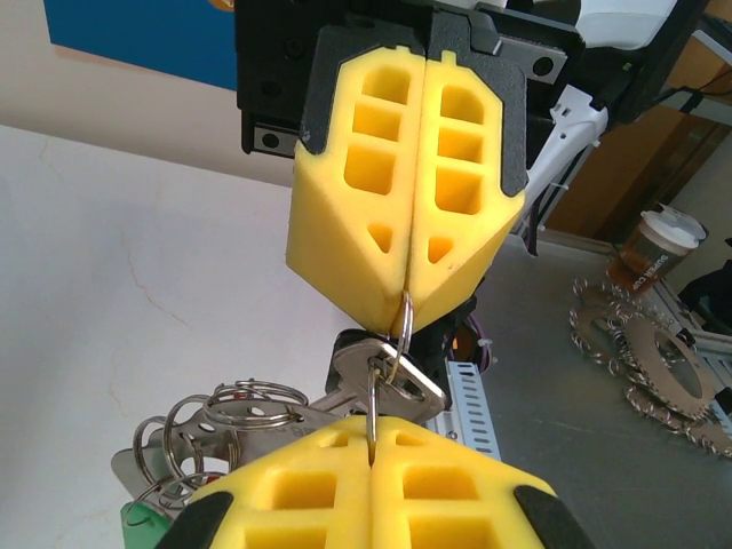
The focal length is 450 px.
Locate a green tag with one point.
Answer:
(143,526)

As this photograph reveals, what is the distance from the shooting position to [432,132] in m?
0.10

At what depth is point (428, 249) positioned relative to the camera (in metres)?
0.09

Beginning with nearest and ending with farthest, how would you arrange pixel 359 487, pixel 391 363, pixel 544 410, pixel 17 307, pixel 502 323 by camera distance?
pixel 359 487
pixel 391 363
pixel 17 307
pixel 544 410
pixel 502 323

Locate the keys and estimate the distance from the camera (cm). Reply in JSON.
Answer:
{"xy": [400, 387], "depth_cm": 10.4}

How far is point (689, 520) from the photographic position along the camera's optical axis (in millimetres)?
481

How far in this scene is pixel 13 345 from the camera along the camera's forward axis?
42.3cm

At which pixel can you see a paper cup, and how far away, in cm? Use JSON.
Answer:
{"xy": [663, 246], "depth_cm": 72.1}

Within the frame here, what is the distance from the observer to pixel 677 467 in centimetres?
53.1

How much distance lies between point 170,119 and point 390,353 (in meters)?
0.72

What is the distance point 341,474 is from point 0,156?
0.76m

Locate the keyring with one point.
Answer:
(404,334)

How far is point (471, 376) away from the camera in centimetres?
54.6

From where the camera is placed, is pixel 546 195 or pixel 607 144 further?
pixel 607 144

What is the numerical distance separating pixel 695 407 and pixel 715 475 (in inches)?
3.55

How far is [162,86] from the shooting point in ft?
2.16

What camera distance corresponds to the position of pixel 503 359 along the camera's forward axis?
0.59 metres

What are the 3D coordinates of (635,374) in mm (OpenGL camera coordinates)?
(373, -140, -618)

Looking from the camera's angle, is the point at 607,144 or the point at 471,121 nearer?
the point at 471,121

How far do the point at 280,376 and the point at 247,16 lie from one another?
15.91 inches

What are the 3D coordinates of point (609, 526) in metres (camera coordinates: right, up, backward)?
(0.246, -0.257, -0.452)
